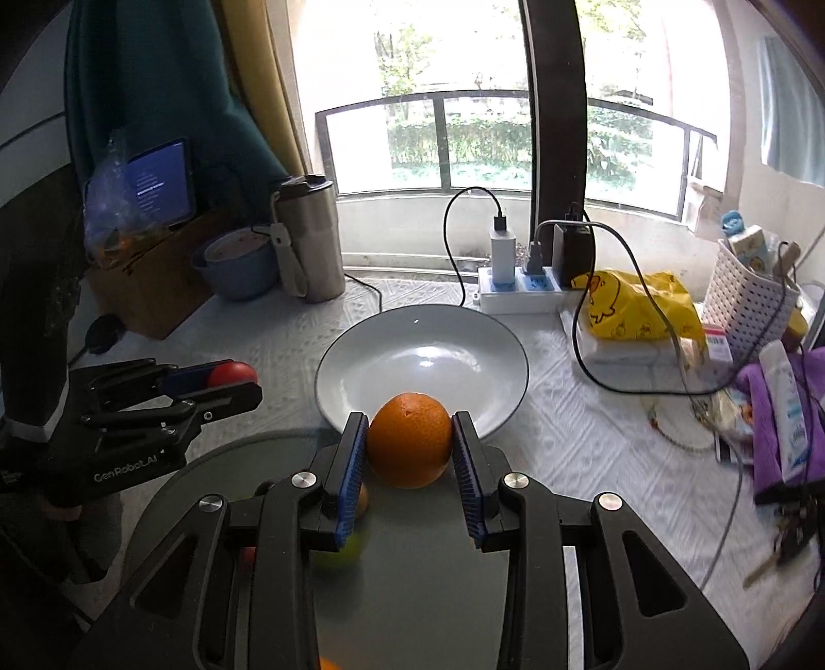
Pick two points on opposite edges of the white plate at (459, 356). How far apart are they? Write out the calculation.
True size ~ 17.9 cm
Edges: (319, 365), (528, 374)
Size in the image = sqrt((528 - 319)**2 + (374 - 365)**2) = 209 px
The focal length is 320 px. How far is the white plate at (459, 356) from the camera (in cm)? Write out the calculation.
Distance = focal length * true size / size in the image = 320 * 17.9 / 209 = 27.4 cm
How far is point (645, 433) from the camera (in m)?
0.20
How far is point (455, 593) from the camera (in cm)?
13.8
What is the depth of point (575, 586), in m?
0.13
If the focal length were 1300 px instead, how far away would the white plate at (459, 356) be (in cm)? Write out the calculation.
Distance = focal length * true size / size in the image = 1300 * 17.9 / 209 = 111.3 cm
